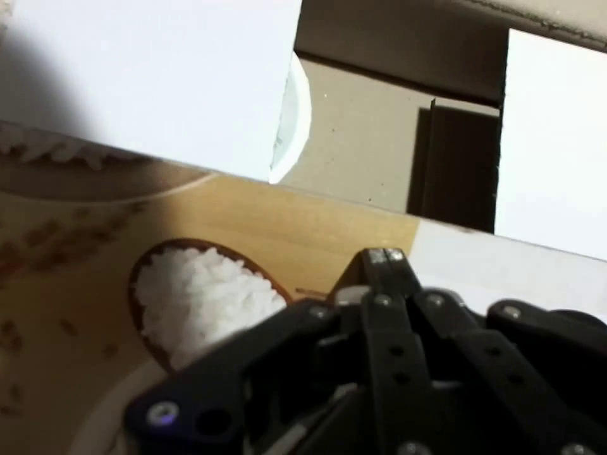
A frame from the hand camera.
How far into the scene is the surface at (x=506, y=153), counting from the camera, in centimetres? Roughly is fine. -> Around 27 cm.
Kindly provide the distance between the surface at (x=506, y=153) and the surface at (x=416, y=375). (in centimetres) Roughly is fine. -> Estimated: 22 cm.
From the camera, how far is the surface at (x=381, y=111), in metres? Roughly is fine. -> Looks like 0.35 m.
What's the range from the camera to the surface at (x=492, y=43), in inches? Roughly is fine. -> The camera is 12 in from the surface at (x=492, y=43).
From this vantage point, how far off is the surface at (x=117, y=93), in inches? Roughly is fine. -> Approximately 9 in.
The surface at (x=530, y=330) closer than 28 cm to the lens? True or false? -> true
